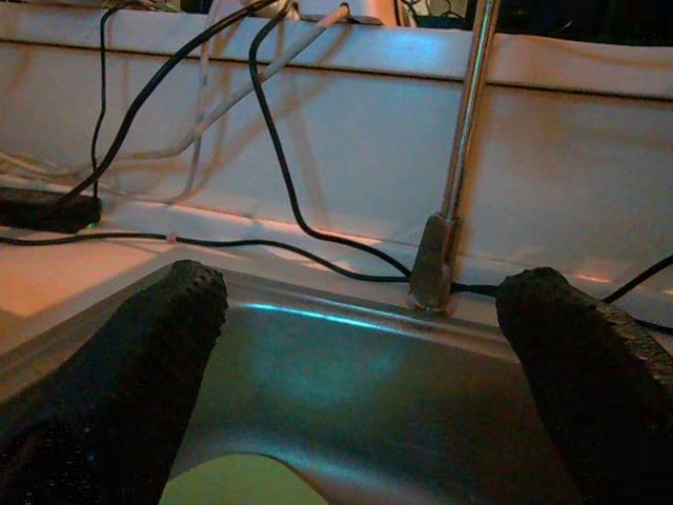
| the surface at 667,316 depth estimate | 0.376 m. |
| sensor-to-surface at 46,37 distance | 0.446 m. |
| the surface at 441,467 camera distance | 0.366 m. |
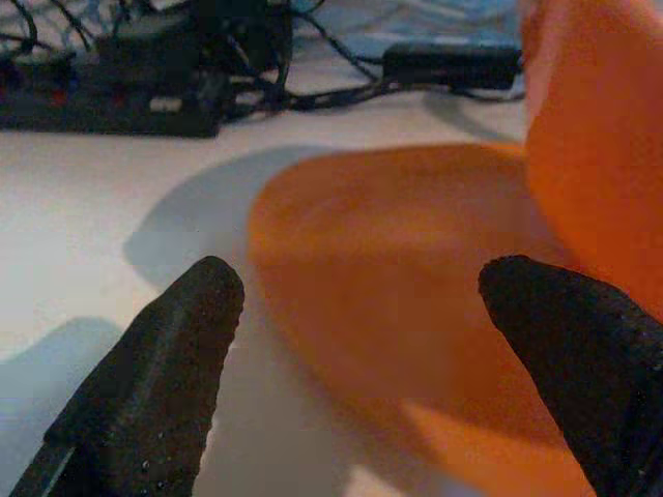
| the surface at 293,381 depth estimate | 0.133 m. |
| sensor-to-surface at 73,130 distance | 0.320 m. |
| the surface at 217,83 camera distance | 0.330 m. |
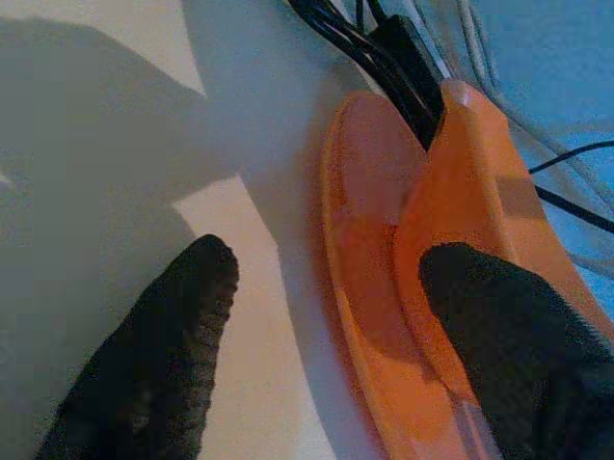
| the surface at 342,291 depth estimate | 0.131 m. |
| sensor-to-surface at 537,395 distance | 0.063 m. |
| the surface at 103,183 camera distance | 0.096 m. |
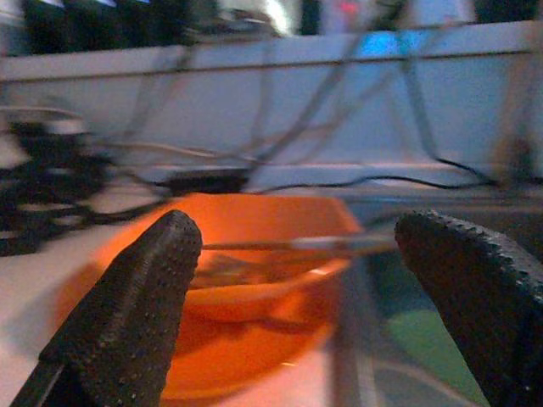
| the surface at 12,228 depth estimate | 0.398 m. |
| sensor-to-surface at 401,229 distance | 0.104 m. |
| the surface at 307,139 camera distance | 0.563 m. |
